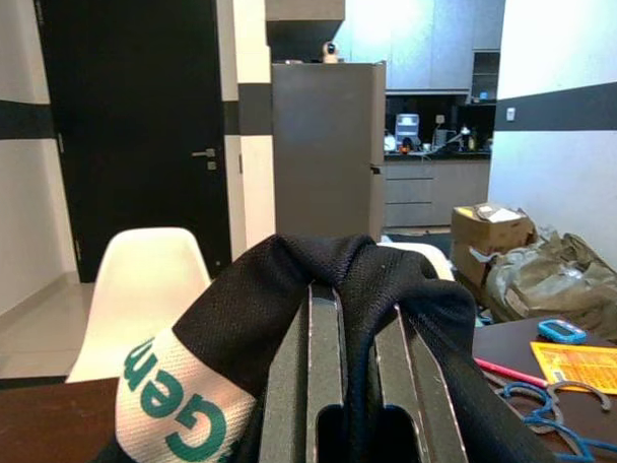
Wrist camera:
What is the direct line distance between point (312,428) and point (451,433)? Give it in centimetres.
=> 2.1 cm.
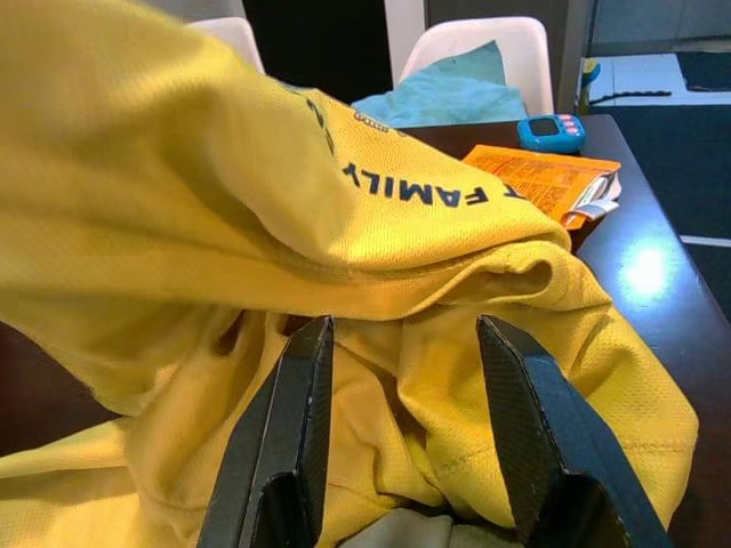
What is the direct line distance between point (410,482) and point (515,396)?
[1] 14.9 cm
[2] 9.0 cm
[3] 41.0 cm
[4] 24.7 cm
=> [2]
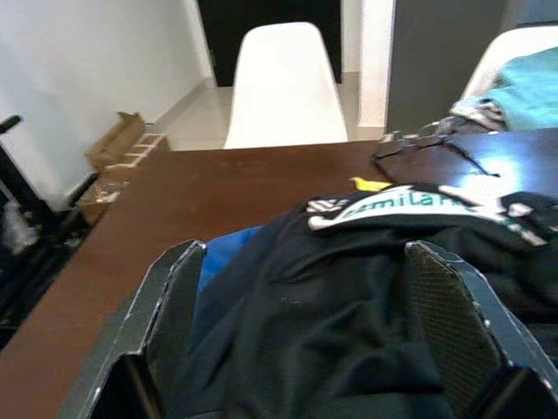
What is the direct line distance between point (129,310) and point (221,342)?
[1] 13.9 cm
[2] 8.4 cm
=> [1]
